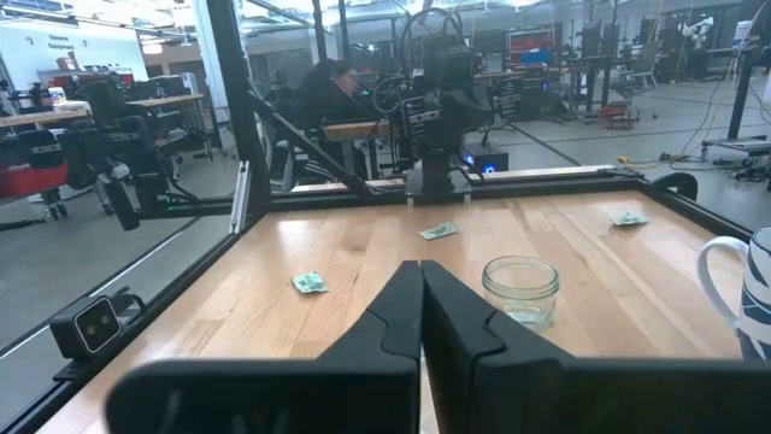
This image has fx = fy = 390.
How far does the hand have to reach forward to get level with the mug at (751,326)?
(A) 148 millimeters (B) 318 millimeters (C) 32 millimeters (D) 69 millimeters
(A)

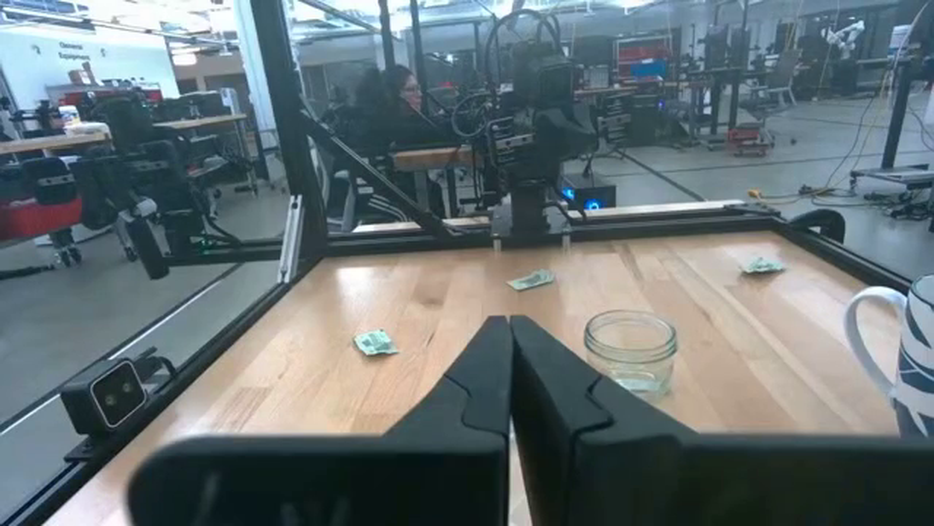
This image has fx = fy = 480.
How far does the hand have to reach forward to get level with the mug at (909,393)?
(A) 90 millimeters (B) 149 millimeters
(B)

